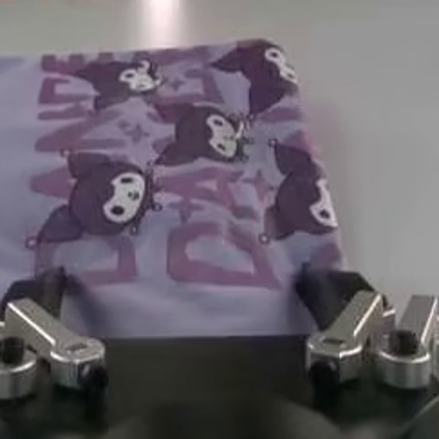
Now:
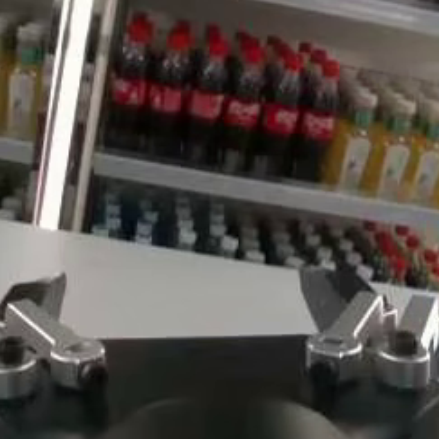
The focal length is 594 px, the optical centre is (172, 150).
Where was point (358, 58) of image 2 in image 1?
out of view
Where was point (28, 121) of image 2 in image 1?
out of view
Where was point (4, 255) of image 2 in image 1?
[167, 17]
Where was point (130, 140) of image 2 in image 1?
out of view
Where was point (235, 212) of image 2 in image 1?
out of view
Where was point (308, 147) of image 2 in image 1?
out of view
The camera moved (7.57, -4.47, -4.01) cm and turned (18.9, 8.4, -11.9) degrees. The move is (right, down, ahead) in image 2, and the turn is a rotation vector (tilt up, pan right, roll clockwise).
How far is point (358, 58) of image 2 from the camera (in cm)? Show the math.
Match in image 1: out of view, so can't triangulate
Depth ≈ 143.0 cm
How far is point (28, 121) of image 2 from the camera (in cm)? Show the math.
Match in image 1: out of view, so can't triangulate
Depth ≈ 107.1 cm
